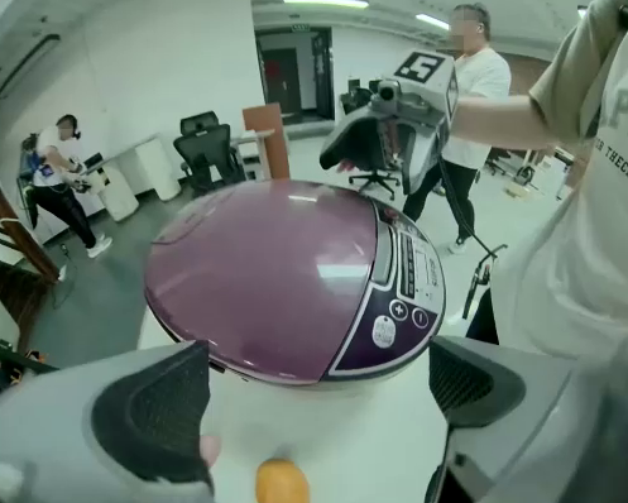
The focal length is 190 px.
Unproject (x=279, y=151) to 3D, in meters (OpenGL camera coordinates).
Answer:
(-0.438, 1.281, -2.241)

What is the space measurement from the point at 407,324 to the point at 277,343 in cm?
9.6

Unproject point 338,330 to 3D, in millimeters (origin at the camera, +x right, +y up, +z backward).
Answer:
(16, -54, -123)

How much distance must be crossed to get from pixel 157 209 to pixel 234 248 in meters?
2.50

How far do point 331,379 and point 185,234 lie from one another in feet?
0.62

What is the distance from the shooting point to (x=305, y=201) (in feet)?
0.66

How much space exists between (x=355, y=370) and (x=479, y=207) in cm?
276.7

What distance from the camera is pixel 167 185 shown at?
1821mm

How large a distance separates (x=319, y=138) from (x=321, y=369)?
188.16 inches

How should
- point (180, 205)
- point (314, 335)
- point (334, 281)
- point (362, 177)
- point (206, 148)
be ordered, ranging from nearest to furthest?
point (314, 335) < point (334, 281) < point (206, 148) < point (180, 205) < point (362, 177)

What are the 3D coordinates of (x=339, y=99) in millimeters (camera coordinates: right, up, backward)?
(605, 3725, -3882)

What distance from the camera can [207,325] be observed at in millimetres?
127

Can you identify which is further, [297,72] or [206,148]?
[297,72]

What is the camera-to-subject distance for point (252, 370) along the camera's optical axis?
0.375 ft

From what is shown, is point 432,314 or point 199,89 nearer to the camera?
point 432,314

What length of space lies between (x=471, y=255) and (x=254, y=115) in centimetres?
270.9

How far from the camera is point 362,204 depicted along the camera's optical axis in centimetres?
21.4

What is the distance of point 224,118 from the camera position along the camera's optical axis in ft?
6.04

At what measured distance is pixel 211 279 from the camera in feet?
0.48

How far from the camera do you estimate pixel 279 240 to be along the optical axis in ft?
0.54

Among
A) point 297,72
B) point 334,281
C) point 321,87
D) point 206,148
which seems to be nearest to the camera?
point 334,281

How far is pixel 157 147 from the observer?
156.3 cm

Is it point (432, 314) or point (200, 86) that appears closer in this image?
point (432, 314)
